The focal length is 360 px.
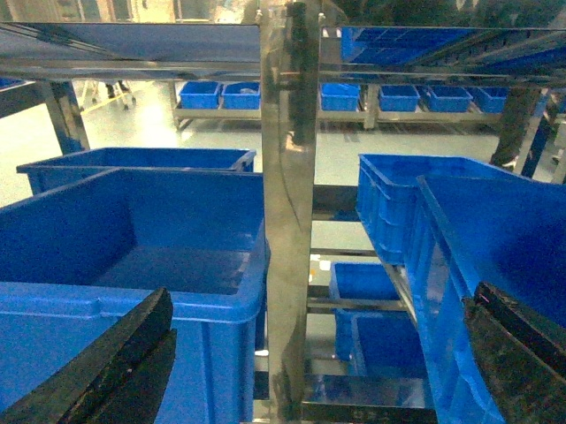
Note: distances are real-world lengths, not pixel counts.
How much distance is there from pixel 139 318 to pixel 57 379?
0.064 ft

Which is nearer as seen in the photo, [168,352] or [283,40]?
[168,352]

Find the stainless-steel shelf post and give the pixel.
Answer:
[290,222]

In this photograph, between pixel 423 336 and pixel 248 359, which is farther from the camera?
pixel 423 336

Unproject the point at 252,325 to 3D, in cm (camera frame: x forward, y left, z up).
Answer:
(30.9, 3.4, -9.2)

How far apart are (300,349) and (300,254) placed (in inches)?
4.82

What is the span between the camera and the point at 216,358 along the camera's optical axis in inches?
11.61

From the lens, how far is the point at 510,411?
0.273 feet

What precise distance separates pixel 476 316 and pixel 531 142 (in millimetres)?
1115

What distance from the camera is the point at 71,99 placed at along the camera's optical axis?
99.3 cm

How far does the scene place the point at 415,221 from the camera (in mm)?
612

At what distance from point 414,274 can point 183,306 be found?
451 mm

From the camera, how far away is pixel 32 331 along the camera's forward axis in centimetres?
28.3

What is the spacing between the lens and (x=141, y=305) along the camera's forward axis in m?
0.09

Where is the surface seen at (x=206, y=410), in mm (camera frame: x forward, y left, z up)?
(311, 75, -167)

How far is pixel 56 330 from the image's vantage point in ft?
0.92

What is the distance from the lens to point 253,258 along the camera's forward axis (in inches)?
13.17

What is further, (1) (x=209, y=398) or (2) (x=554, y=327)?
(1) (x=209, y=398)
